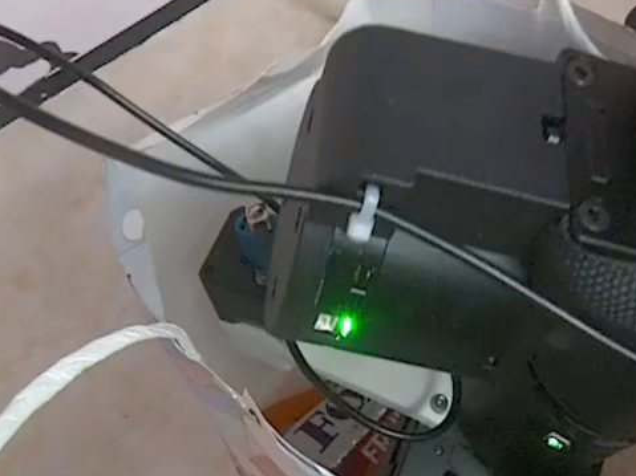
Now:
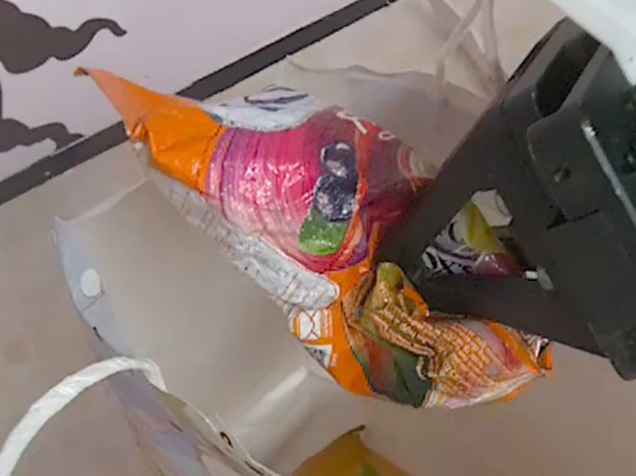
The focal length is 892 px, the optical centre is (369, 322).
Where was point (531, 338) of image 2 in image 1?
moved
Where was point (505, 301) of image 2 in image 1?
moved
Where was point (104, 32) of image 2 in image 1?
out of view
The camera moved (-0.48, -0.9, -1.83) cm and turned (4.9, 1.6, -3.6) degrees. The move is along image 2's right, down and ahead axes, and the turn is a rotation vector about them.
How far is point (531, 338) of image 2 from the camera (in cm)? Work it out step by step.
In image 1: it moved, so can't triangulate
Depth by eye ≈ 24.7 cm
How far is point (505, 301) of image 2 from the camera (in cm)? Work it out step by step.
In image 1: it moved, so can't triangulate
Depth by eye ≈ 23.3 cm
